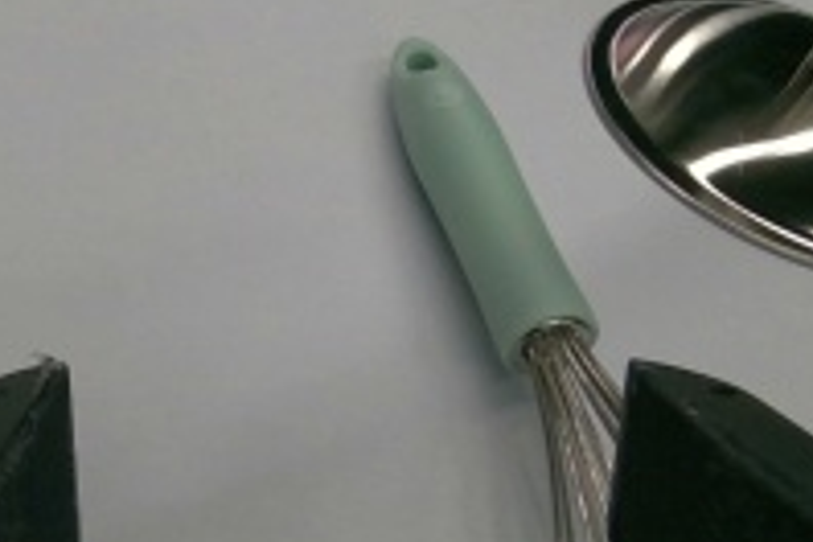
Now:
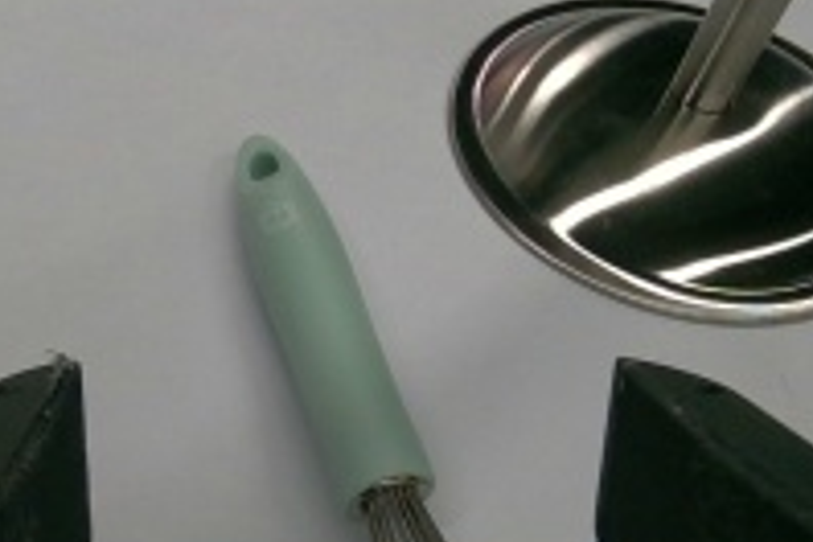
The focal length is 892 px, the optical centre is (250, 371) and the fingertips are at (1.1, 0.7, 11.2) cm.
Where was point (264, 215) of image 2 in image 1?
[428, 95]
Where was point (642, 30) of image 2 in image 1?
[769, 19]
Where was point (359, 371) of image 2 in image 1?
[519, 227]
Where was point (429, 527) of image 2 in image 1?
[596, 371]
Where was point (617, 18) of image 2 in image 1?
[744, 6]
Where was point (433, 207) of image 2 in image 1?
[572, 135]
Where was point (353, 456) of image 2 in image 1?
[515, 301]
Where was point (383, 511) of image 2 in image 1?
[546, 353]
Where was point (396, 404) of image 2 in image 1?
[557, 259]
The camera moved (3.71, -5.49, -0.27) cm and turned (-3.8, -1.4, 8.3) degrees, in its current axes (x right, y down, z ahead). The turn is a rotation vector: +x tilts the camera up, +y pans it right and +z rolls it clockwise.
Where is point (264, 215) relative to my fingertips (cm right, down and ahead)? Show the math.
Match in image 1: (428, 95)
Lens distortion: small
Without the rotation = (428, 95) rotated by (3.8, 1.4, -8.3) degrees = (408, 2)
Parallax in y = 2 - 215 = -213 px
Pixels from centre = 2 - 371 = -369 px
Depth = (focal length * move down - pixels from centre * move ahead) / parallax = (892 * (-5.49) - (-369) * (-0.27)) / (-213) = (-4897.08 - 99.63) / (-213) = -4996.71 / (-213) = 23.5 cm
Right of the camera = (x - centre x) * depth / focal length = (264 - 250) * 23.5 / 892 = 0.4 cm
Down from the camera = (y - centre y) * depth / focal length = (215 - 371) * 23.5 / 892 = -4.1 cm
From the fingertips = (right, down, depth) - fingertips = (0.4, -4.1, 23.5) - (1.1, 0.7, 11.2) = (-0.7, -4.8, 12.3) cm
Between the fingers? no
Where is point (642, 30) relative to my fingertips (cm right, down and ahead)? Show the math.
Match in image 1: (769, 19)
Lens distortion: small
Without the rotation = (769, 19) rotated by (3.8, 1.4, -8.3) degrees = (752, -134)
Parallax in y = -134 - 30 = -164 px
Pixels from centre = -134 - 371 = -505 px
Depth = (focal length * move down - pixels from centre * move ahead) / parallax = (892 * (-5.49) - (-505) * (-0.27)) / (-164) = (-4897.08 - 136.35) / (-164) = -5033.43 / (-164) = 30.7 cm
Right of the camera ≈ 13.6 cm
Down from the camera ≈ -11.9 cm
From the fingertips = (right, down, depth) - fingertips = (13.6, -11.9, 30.7) - (1.1, 0.7, 11.2) = (12.5, -12.6, 19.5) cm
Between the fingers? no
